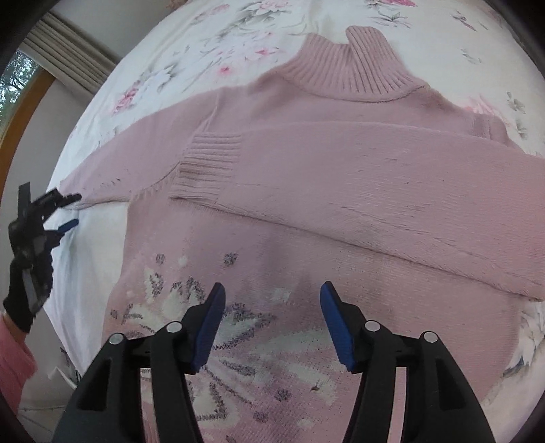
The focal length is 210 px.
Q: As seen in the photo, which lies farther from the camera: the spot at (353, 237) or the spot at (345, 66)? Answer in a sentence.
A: Looking at the spot at (353, 237) and the spot at (345, 66), the one further back is the spot at (345, 66).
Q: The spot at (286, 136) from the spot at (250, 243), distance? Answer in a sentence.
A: The direct distance between the spot at (286, 136) and the spot at (250, 243) works out to 10.7 cm.
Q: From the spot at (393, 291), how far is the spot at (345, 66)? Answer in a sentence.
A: distance from the spot at (393, 291) to the spot at (345, 66) is roughly 25.5 cm
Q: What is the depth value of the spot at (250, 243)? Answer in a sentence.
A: Relative to the camera, the spot at (250, 243) sits at a depth of 17.2 cm.
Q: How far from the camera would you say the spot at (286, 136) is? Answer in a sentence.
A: The camera is separated from the spot at (286, 136) by 18.6 cm.
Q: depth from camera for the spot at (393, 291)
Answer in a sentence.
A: From the viewpoint of this photo, the spot at (393, 291) is 12.6 cm away.
